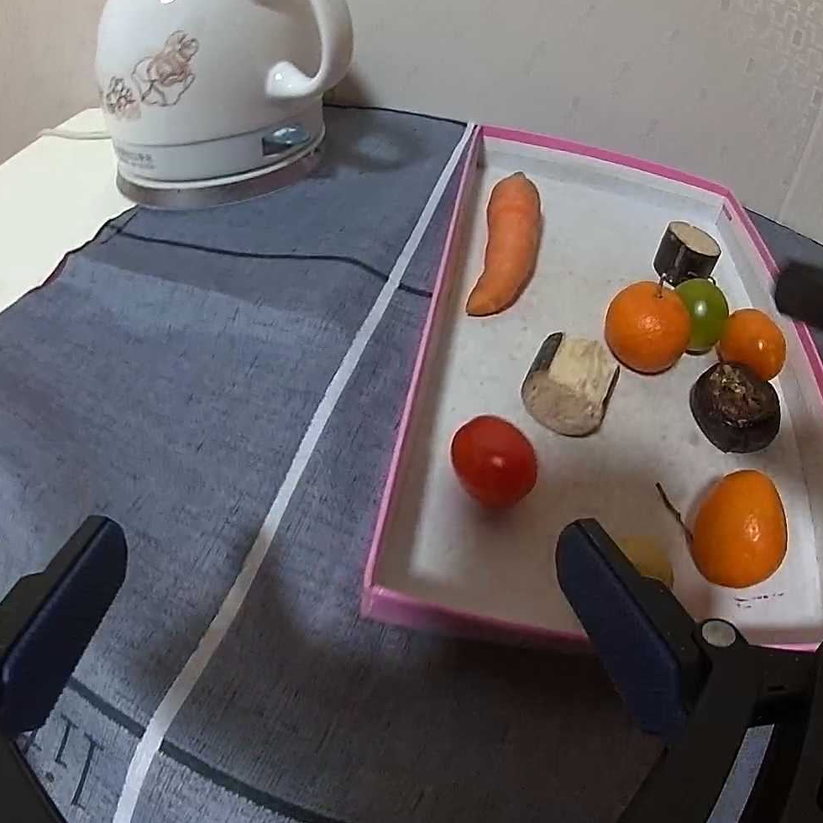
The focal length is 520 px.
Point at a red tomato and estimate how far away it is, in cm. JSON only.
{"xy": [493, 462], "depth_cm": 15.1}
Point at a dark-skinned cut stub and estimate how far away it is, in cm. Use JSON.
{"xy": [686, 252], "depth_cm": 22.1}
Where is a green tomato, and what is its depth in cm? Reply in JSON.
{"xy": [705, 311], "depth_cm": 19.0}
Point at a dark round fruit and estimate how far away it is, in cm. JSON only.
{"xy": [735, 407], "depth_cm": 16.1}
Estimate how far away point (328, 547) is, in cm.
15.7
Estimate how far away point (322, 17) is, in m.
0.208
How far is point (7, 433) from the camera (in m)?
0.177
